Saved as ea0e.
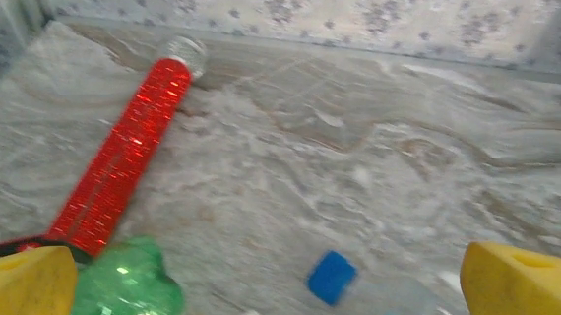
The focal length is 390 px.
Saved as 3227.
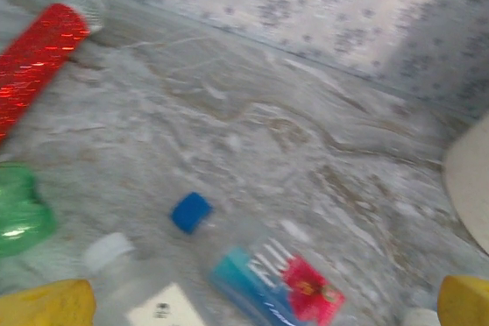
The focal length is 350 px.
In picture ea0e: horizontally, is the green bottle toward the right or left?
left
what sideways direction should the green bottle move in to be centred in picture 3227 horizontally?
right
